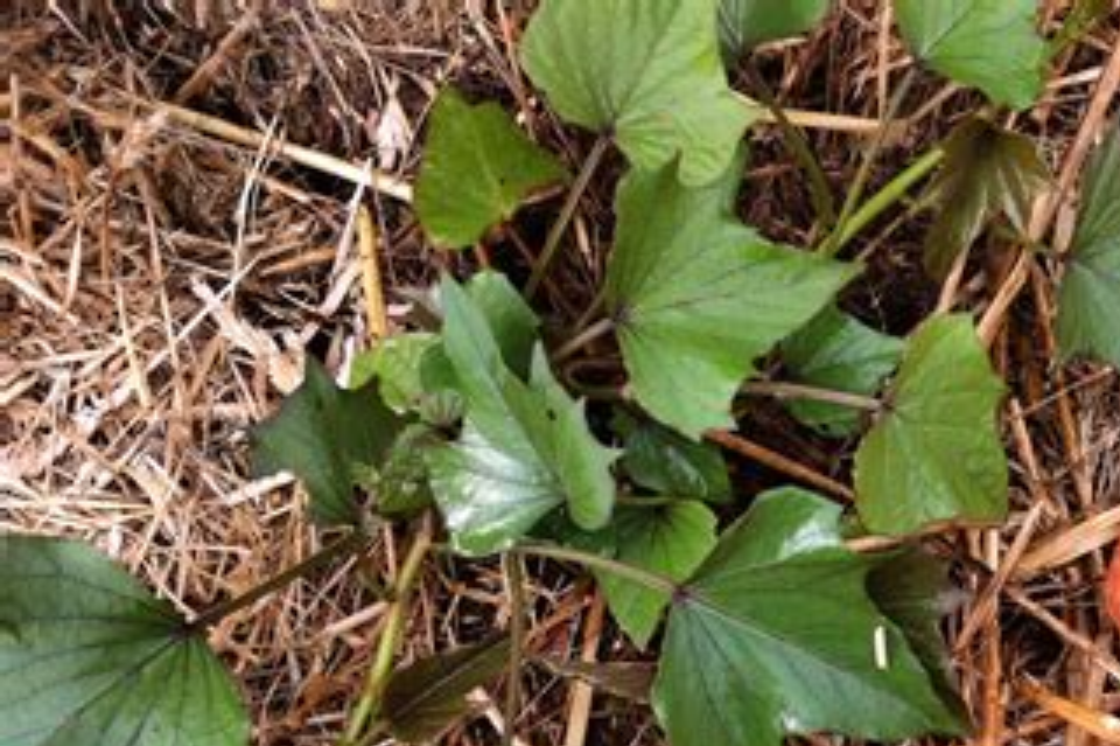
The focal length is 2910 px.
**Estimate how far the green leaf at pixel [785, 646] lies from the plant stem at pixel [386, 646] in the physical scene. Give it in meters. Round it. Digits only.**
0.10

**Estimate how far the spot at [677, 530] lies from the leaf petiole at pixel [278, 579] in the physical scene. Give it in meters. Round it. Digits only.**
0.10

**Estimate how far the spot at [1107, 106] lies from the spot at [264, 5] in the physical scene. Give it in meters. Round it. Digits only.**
0.22

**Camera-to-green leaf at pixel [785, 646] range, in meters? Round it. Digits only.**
0.70

